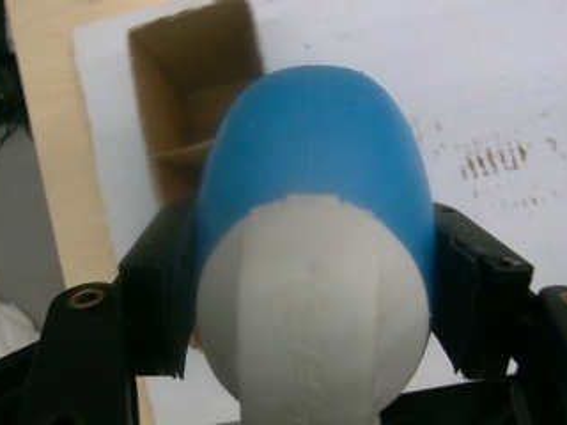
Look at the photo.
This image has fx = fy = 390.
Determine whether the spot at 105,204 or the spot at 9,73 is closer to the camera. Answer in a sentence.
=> The spot at 105,204 is closest.
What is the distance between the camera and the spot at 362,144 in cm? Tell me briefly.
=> Around 7.6 centimeters.
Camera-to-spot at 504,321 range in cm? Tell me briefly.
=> Looks like 7.5 centimeters.
